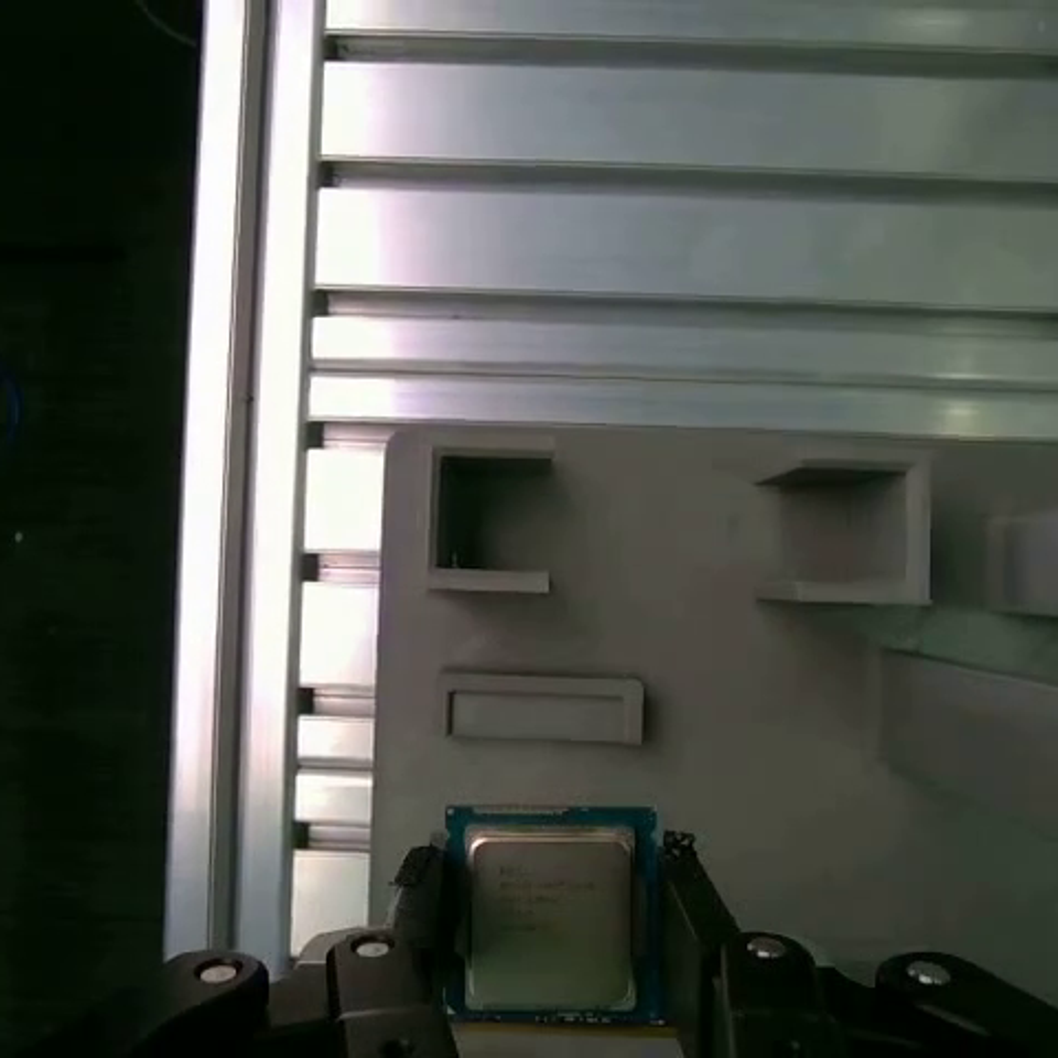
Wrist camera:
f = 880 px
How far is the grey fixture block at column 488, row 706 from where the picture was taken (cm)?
24 centimetres.
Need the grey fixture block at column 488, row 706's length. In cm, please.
6 centimetres.
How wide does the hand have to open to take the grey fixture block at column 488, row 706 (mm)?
17 millimetres.
